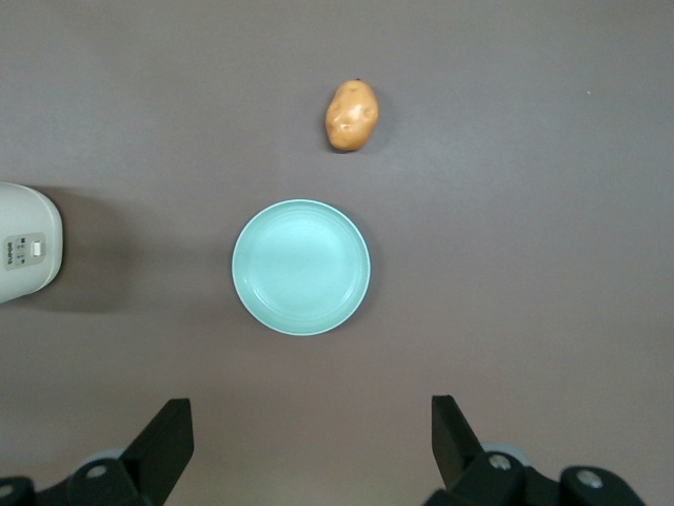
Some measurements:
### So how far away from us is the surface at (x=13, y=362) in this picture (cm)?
63.4 cm.

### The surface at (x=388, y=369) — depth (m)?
0.628 m.

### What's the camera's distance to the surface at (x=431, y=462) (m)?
0.648 m.

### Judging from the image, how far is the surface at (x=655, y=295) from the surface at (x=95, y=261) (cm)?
84.9 cm.

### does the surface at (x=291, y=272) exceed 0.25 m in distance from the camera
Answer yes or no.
Yes.

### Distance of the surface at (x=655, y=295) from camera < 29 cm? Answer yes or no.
No.

